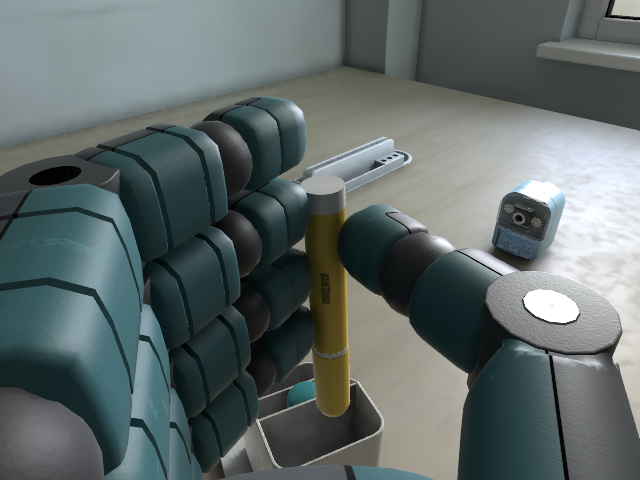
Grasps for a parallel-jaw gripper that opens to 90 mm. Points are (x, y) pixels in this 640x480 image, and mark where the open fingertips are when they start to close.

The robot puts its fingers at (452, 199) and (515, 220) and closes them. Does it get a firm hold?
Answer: No

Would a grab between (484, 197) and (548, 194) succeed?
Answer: No

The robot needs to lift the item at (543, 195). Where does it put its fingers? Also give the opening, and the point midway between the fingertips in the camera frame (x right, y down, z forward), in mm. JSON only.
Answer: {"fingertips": [[493, 205], [569, 220]], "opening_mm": 90, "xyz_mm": [265, -34, 580]}

